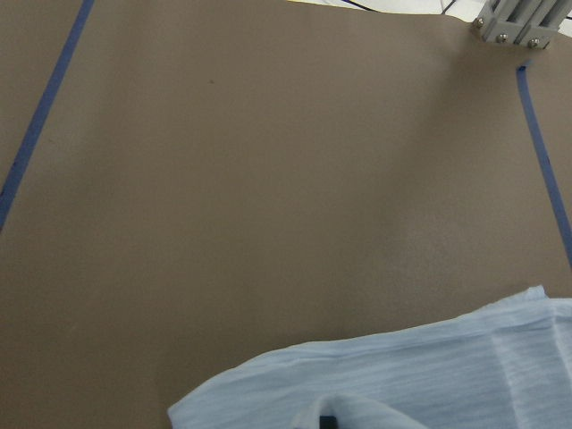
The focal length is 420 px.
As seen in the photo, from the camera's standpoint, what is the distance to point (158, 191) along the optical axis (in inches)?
11.40

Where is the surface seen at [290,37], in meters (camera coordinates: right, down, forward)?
(0.004, -0.163, 0.378)

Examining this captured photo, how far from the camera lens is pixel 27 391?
0.733ft

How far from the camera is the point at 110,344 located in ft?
0.78

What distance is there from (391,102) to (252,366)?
243 millimetres

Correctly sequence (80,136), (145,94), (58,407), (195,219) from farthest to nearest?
1. (145,94)
2. (80,136)
3. (195,219)
4. (58,407)

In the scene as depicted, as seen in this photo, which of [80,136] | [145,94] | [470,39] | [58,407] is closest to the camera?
[58,407]

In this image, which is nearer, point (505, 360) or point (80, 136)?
point (505, 360)

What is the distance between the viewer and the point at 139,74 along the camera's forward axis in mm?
337

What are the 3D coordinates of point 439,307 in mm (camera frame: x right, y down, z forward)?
(99, 59, 270)

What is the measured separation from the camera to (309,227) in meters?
0.29

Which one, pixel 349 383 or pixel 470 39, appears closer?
pixel 349 383

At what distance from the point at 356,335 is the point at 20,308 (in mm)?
200

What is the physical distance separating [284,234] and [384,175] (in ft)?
0.31

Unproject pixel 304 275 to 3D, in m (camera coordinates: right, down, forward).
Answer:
(0.012, 0.038, 0.272)

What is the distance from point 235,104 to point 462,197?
0.19m

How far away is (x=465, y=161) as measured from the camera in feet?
1.09

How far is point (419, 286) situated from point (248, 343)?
0.12 metres

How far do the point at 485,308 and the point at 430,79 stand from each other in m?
0.21

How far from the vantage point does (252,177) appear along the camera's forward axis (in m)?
0.30

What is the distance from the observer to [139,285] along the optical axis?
0.844ft

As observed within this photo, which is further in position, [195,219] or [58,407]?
[195,219]

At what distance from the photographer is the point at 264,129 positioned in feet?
1.07
